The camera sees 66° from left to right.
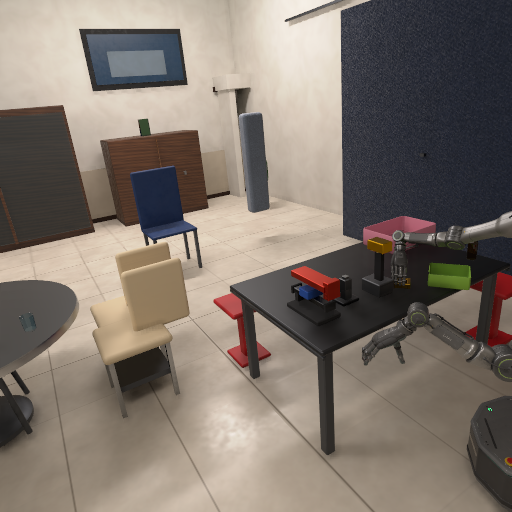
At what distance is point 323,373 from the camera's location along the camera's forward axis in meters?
1.946

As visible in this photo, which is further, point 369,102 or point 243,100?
point 243,100

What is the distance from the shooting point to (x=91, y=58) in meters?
6.627

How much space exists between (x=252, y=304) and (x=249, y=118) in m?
3.330

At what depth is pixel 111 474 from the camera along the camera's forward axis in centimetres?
215.8

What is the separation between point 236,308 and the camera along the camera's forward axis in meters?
2.784

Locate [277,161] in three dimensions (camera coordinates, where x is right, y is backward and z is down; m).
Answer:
(0.411, -7.541, -1.807)

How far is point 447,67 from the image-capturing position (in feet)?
11.834

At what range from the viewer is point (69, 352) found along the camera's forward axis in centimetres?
333.2

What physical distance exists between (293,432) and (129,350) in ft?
3.617

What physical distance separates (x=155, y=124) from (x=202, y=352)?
5.645 m

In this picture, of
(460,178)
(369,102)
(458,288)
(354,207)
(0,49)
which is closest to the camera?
(458,288)

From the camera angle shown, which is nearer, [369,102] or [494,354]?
[494,354]

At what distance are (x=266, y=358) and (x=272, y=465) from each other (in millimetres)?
951

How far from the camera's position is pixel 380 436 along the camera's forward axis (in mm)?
2231

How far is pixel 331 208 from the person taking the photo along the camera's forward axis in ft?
21.423

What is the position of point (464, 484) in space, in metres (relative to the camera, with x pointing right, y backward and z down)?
(1.015, -1.919, 1.112)

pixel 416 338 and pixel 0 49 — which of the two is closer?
pixel 416 338

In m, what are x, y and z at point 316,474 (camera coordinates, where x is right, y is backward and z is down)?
(0.314, -2.044, 1.132)

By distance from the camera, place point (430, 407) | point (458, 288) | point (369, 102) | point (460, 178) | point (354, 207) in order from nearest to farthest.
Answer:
point (458, 288) → point (430, 407) → point (460, 178) → point (369, 102) → point (354, 207)

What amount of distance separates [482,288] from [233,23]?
23.390 ft

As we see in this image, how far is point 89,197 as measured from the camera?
7200 mm

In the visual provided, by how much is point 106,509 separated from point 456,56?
424.9 cm
